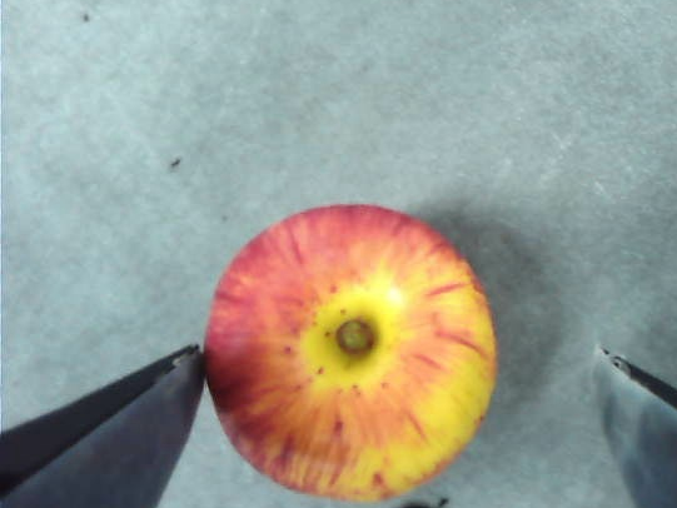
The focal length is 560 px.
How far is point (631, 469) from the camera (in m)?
0.107
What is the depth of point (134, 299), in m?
0.190
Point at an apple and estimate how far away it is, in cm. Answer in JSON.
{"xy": [352, 365], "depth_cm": 11.4}
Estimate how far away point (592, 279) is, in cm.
16.9
